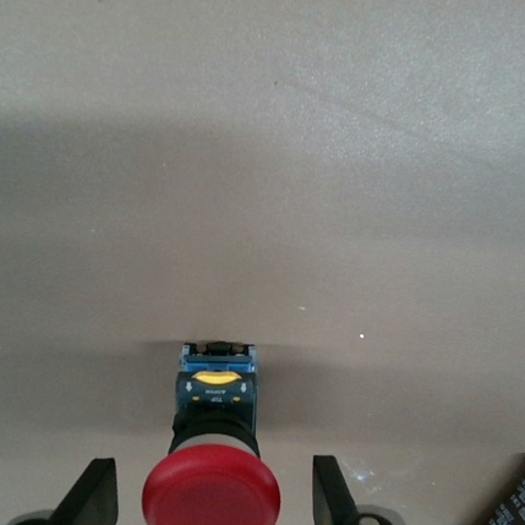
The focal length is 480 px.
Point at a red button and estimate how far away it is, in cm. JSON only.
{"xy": [209, 495], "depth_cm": 12.5}
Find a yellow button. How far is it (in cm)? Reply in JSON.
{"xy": [214, 378], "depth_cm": 16.0}
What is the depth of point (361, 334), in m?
0.195
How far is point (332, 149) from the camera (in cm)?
17.0
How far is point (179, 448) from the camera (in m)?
0.132
